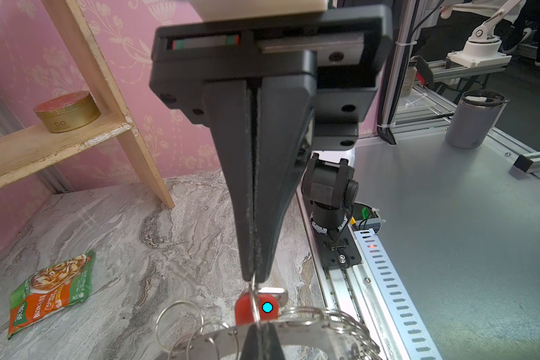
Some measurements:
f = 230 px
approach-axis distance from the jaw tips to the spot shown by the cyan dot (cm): 1.4
